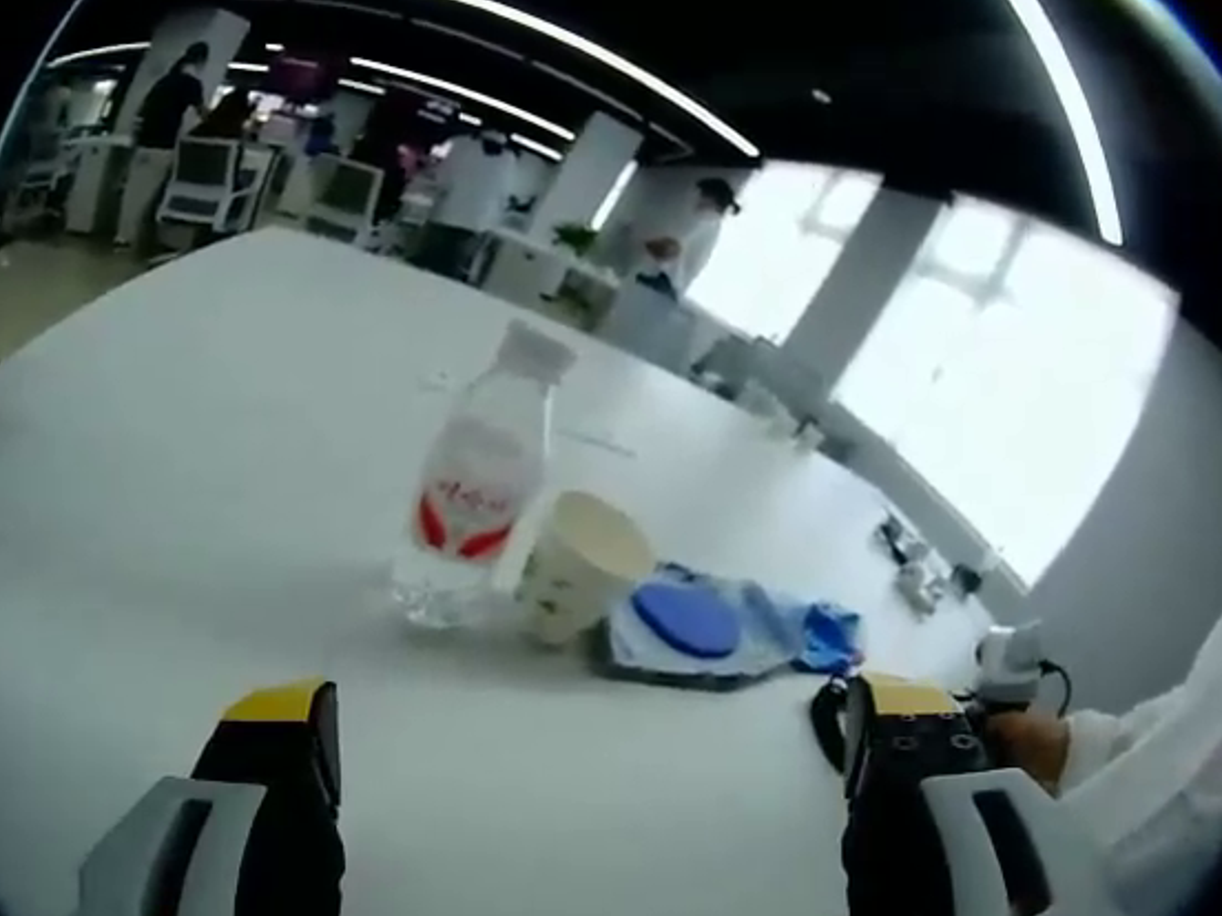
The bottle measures 5.0 centimeters across.
